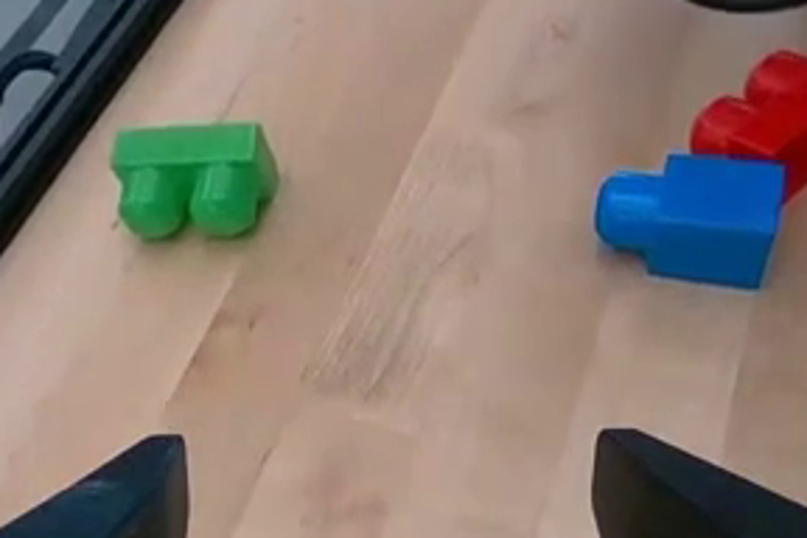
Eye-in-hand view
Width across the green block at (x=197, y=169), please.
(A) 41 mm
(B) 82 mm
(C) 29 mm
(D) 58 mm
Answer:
(A)
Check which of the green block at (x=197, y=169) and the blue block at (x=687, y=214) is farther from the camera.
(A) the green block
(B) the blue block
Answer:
(A)
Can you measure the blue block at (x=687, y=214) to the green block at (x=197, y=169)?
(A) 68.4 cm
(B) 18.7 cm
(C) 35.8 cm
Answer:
(B)
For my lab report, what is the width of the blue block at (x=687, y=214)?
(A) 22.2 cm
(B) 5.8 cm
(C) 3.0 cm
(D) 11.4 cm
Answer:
(B)
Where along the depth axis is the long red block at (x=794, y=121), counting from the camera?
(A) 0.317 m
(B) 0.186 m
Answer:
(A)
